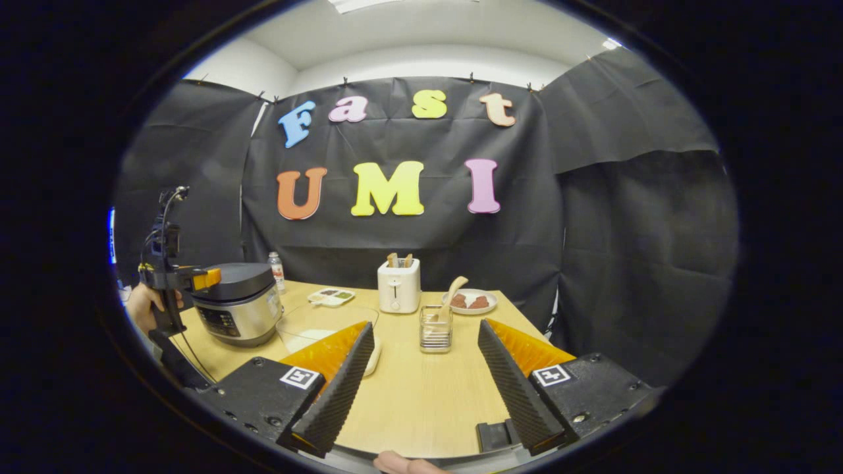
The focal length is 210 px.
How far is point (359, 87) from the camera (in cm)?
88.2
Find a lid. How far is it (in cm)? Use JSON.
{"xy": [247, 278], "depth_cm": 33.3}
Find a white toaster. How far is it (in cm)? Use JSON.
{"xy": [399, 280], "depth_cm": 61.6}
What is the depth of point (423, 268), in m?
0.981
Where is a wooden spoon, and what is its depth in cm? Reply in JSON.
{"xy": [461, 280], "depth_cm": 51.2}
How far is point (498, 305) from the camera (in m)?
0.664
